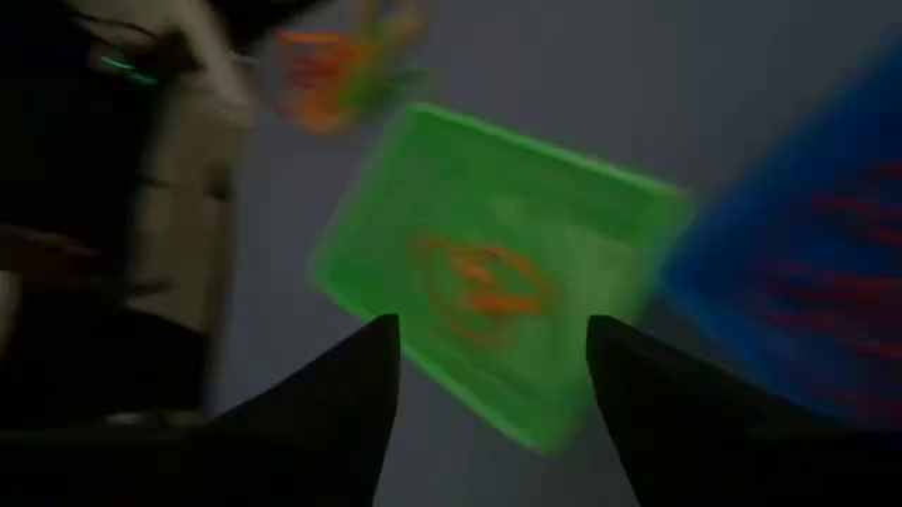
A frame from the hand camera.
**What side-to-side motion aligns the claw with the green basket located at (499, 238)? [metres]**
right: 0.014 m

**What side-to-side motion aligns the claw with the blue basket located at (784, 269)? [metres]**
right: 0.126 m

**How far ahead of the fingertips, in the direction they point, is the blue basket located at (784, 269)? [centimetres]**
7.9 cm

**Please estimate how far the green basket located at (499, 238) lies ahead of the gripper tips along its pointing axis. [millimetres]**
150 mm

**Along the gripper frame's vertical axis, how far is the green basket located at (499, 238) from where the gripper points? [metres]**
down: 0.026 m

